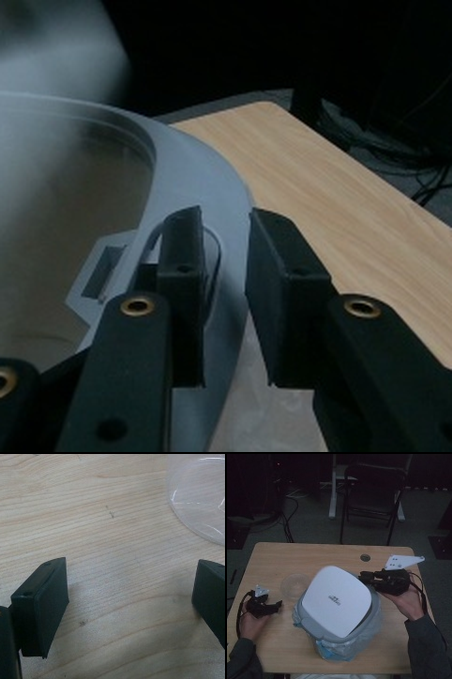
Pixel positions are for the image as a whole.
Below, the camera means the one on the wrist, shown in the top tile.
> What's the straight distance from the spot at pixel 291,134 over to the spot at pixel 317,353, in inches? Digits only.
23.5
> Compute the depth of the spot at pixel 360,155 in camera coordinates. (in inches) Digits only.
69.8
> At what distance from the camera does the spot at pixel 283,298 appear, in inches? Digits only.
3.0
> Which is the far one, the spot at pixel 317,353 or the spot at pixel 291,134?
spot at pixel 291,134
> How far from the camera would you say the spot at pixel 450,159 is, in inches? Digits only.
69.1
